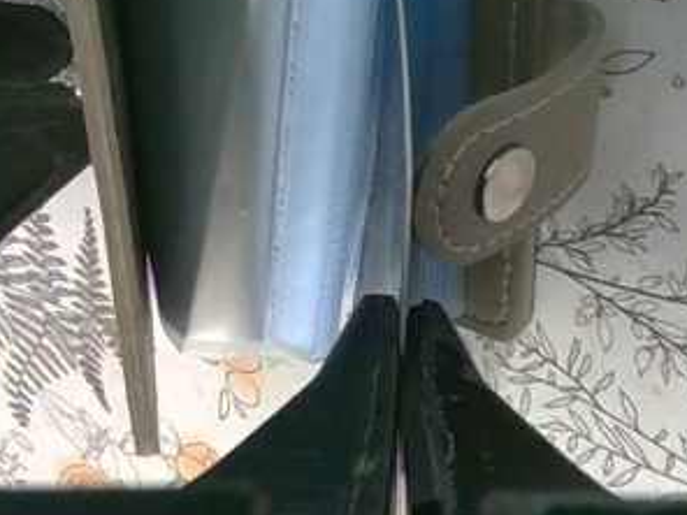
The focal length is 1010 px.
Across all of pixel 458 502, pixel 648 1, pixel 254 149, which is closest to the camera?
pixel 458 502

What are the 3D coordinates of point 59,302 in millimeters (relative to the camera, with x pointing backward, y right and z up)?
(-262, -72, -11)

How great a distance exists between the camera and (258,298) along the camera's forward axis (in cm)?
17.1

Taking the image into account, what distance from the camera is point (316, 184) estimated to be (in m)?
0.157

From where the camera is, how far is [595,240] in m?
0.162

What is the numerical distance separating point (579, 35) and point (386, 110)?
31 millimetres

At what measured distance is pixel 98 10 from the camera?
0.518ft

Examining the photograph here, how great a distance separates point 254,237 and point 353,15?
4.2 centimetres

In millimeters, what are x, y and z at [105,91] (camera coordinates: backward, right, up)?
(-162, -38, 27)

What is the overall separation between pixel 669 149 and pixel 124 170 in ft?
0.288

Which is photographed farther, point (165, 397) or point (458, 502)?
point (165, 397)

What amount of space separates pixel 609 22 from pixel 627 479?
83mm

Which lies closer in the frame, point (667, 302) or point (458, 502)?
point (458, 502)

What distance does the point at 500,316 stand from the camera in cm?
17.3

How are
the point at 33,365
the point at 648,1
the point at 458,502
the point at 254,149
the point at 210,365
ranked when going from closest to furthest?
1. the point at 458,502
2. the point at 648,1
3. the point at 254,149
4. the point at 210,365
5. the point at 33,365

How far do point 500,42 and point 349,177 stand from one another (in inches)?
1.22

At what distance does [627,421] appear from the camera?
17.4 centimetres

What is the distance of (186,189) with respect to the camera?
0.172m

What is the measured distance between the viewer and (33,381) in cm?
28.6

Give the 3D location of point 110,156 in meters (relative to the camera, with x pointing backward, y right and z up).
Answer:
(-0.165, -0.038, 0.017)

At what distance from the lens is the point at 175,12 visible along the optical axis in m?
0.161

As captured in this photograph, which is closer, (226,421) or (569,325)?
(569,325)

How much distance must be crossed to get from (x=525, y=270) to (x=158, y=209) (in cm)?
6.4
